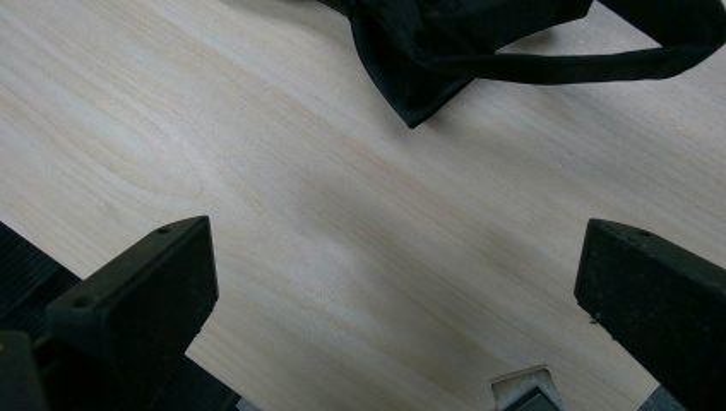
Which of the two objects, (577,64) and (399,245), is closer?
(577,64)

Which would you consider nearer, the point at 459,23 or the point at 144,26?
the point at 459,23

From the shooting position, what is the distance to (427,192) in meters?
0.129

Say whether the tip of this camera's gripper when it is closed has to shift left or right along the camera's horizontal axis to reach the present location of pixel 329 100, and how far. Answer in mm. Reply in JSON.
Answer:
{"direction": "left", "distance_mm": 20}

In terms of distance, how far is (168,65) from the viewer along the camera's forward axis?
13.9 cm

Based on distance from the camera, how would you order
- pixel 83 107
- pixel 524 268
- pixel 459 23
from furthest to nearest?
1. pixel 83 107
2. pixel 524 268
3. pixel 459 23

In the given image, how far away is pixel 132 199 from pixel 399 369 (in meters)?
0.125

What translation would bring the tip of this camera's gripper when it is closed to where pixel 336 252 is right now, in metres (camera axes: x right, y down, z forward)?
(-0.018, 0.011, 0.026)

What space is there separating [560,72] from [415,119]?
4.2 centimetres

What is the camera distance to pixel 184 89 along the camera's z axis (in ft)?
0.457

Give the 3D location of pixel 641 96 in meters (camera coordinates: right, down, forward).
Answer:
(0.086, -0.034, 0.114)

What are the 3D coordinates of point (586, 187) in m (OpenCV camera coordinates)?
(0.073, -0.006, 0.120)

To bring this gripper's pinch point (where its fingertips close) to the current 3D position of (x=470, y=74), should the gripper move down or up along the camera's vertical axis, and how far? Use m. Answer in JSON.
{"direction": "up", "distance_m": 0.039}

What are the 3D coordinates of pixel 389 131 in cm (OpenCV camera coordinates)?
(0.9, -2.6, 12.9)

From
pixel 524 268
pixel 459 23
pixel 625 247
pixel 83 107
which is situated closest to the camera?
pixel 625 247

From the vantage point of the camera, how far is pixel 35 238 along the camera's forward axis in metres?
0.161

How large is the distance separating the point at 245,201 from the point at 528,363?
0.119 metres

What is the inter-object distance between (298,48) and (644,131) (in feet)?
0.380

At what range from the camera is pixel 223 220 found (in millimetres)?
144

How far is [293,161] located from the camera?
5.35 inches

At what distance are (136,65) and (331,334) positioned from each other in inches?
5.00

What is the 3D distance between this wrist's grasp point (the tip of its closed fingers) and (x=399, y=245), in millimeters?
23

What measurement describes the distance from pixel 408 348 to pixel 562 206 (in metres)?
0.074

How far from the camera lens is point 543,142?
0.121m

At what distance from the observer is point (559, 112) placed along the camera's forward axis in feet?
0.390

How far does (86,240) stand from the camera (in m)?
0.156

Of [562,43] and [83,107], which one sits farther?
[83,107]
